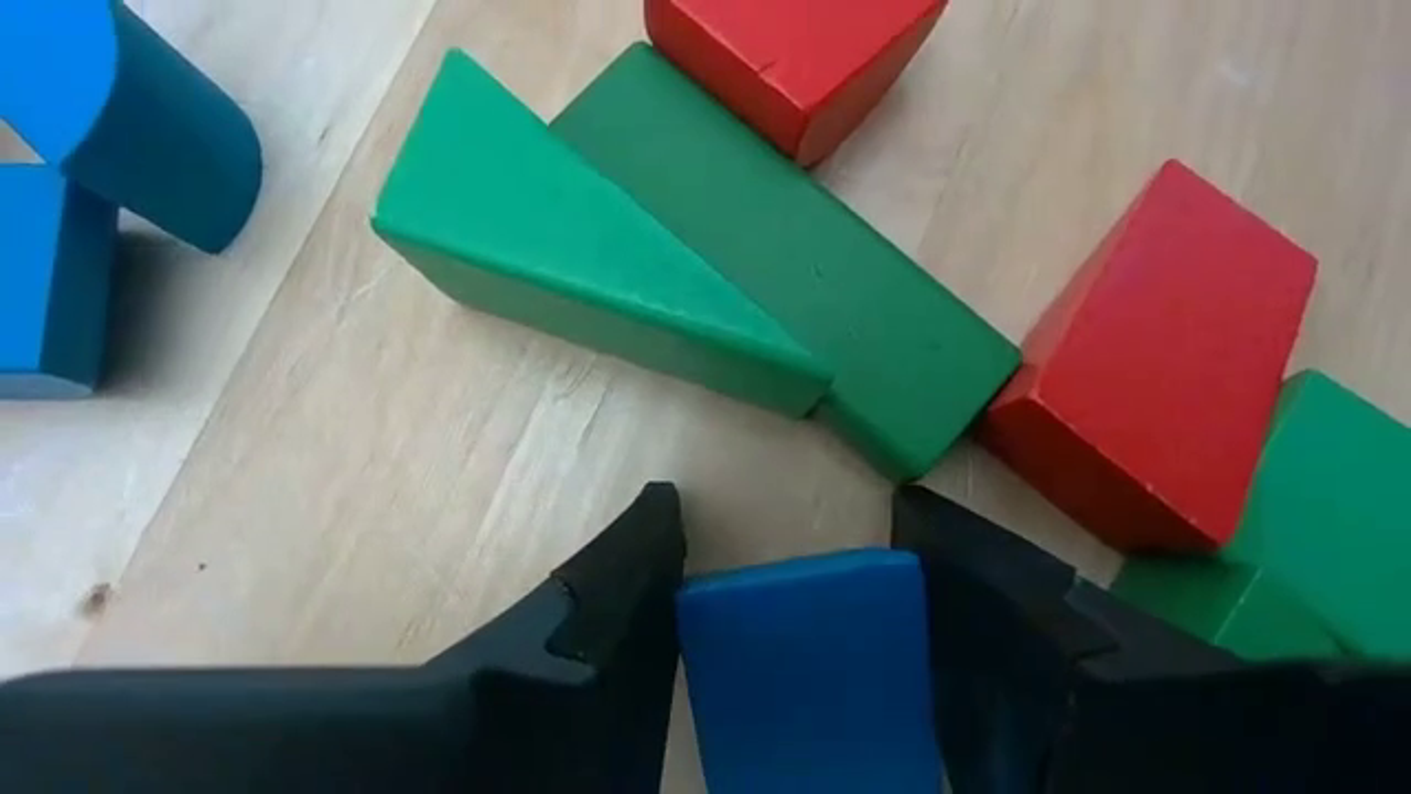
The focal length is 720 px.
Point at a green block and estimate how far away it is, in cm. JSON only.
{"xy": [918, 356], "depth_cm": 9.6}
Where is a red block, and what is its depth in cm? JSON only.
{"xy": [1129, 415], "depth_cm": 8.6}
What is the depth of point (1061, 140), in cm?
11.7
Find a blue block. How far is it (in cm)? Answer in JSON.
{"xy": [805, 653], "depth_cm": 8.3}
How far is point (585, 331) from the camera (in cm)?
10.0
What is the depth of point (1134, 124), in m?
0.117
